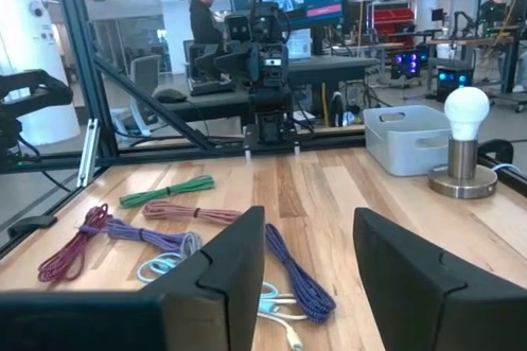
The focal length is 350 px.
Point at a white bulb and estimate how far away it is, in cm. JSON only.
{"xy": [466, 105], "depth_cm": 49.2}
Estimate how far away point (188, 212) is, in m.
0.504
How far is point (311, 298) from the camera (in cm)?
32.8
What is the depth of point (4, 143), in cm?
72.9
